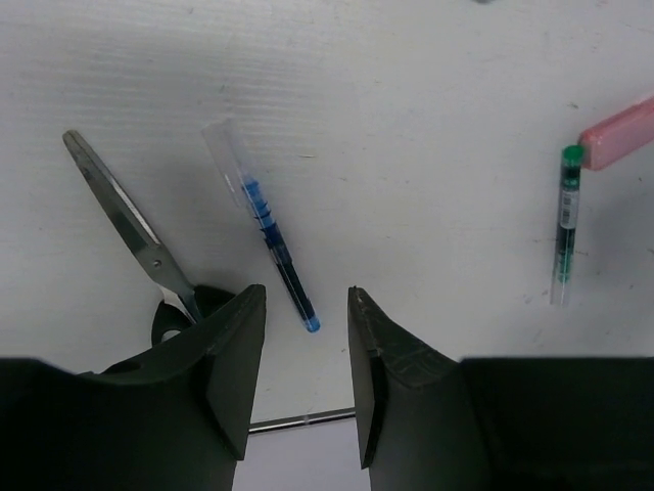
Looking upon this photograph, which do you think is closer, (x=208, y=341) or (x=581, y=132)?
(x=208, y=341)

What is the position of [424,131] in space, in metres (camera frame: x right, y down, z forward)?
(0.056, -0.063, 0.214)

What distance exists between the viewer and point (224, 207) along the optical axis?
0.669 feet

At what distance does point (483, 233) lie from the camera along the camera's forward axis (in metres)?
0.266

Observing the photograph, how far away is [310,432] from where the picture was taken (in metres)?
0.325

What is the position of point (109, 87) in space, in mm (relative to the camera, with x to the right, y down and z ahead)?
(-85, -66, 162)

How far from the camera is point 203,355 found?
0.083 meters

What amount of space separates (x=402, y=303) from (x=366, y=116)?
0.135 meters

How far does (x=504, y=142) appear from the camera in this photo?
23.2cm

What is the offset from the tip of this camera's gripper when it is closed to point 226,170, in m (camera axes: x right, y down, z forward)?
(-0.040, -0.055, 0.044)

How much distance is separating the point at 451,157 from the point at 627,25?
0.377 feet

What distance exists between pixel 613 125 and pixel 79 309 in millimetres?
324

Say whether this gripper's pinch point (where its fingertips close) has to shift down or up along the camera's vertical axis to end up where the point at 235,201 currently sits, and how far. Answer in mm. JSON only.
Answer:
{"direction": "up", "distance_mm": 41}

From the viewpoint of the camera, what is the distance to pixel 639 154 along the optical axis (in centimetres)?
26.9

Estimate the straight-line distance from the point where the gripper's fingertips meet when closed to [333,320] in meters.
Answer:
0.124

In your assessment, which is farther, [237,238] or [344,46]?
[237,238]

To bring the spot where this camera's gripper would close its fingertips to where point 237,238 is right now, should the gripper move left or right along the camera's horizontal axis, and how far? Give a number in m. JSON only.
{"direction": "left", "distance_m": 0.038}

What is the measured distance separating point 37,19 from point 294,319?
7.57 inches

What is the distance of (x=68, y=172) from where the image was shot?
0.174 m

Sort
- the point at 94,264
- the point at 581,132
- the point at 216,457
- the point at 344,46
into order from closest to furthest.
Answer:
the point at 216,457 < the point at 344,46 < the point at 94,264 < the point at 581,132

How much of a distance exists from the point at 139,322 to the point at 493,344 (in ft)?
0.903

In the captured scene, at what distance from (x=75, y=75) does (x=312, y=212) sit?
122mm

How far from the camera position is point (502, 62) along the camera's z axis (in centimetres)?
20.6

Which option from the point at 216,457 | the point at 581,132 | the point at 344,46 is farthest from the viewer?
the point at 581,132

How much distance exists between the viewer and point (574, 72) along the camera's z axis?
0.724ft

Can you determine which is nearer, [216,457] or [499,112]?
[216,457]

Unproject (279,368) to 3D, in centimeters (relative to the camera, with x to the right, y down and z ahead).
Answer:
(-2.8, 8.3, 27.9)
